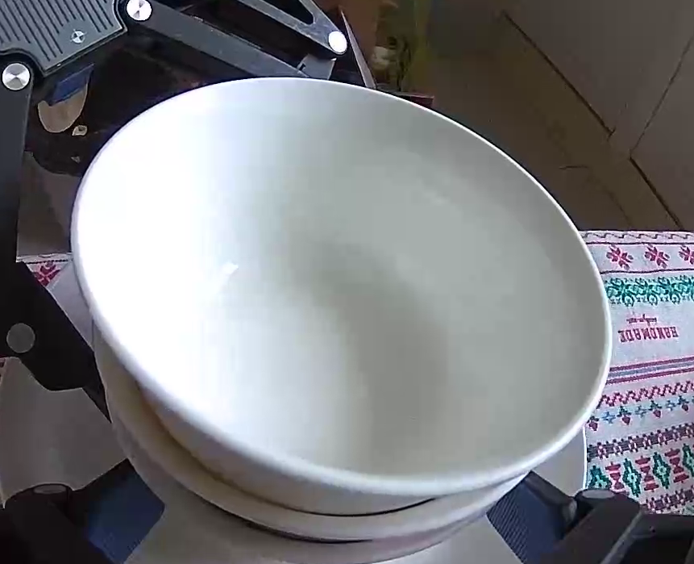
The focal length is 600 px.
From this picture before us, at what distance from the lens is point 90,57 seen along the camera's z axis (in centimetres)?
13.8

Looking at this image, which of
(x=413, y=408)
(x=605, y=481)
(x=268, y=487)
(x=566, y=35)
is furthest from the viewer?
(x=566, y=35)

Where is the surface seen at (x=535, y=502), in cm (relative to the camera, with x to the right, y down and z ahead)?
(3.7, 4.2, 10.7)

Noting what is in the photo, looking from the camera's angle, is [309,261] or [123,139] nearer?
[123,139]

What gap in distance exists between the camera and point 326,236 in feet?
0.493

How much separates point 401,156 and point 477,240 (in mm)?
28

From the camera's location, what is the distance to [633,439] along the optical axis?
9.17 inches

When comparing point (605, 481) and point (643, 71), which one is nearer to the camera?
point (605, 481)

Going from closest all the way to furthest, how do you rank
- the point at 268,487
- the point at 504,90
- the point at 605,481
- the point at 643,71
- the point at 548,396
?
1. the point at 268,487
2. the point at 548,396
3. the point at 605,481
4. the point at 643,71
5. the point at 504,90

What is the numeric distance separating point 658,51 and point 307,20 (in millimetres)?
1164

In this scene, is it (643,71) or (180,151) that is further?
(643,71)

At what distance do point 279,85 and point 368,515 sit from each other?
3.89 inches

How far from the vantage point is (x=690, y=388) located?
256mm

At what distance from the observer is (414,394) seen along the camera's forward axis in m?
0.134

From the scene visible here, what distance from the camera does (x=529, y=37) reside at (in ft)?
4.868

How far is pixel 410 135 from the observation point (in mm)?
147

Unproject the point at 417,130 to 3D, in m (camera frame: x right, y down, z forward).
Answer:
(0.018, -0.038, 0.147)

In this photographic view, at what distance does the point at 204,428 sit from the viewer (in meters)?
0.076

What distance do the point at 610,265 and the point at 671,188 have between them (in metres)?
0.972

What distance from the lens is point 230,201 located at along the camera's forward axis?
0.138m

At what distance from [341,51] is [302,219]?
7.3 centimetres

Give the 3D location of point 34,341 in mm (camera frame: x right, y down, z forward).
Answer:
(-75, 13, 129)

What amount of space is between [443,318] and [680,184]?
3.760 feet
